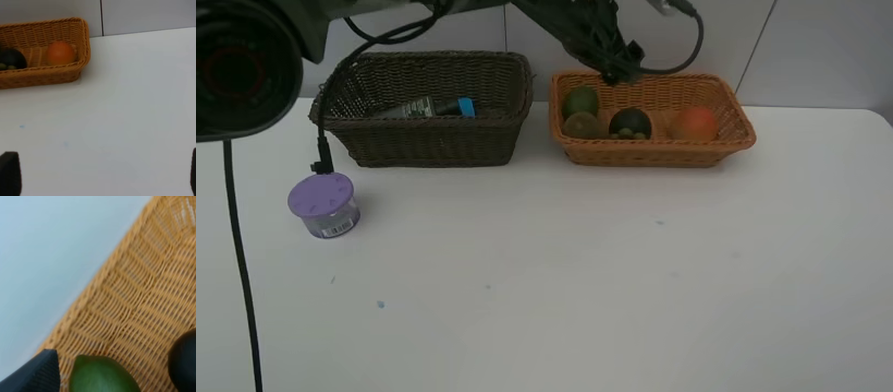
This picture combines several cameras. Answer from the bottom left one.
1. I'm trying to aim at the green fruit @ x=103, y=377 — tell me the sideways and up/down shift. Give it in centimetres. Digits only. Positive means right and up.
[-2.5, -5.7]
2. How far forward until the jaws are level with the green fruit @ x=103, y=377, in centimetres? Digits only.
4.4
